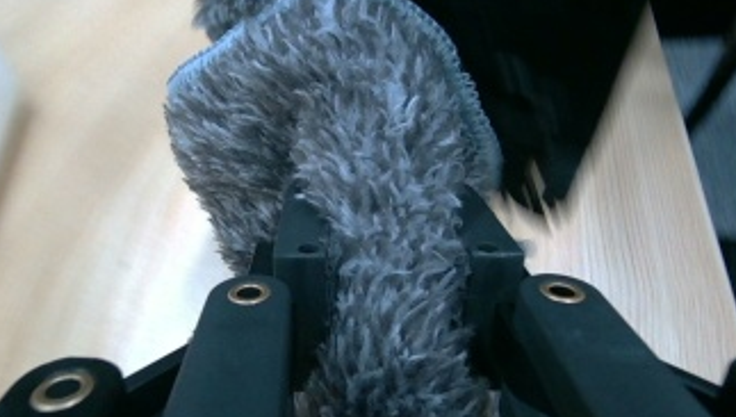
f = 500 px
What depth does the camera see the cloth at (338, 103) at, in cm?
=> about 9.5 centimetres
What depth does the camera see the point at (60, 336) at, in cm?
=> about 18.4 centimetres
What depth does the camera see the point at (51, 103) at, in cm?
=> about 28.3 centimetres
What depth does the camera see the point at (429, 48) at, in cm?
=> about 9.7 centimetres
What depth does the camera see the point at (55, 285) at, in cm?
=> about 19.9 centimetres
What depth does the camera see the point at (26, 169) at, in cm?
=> about 24.7 centimetres
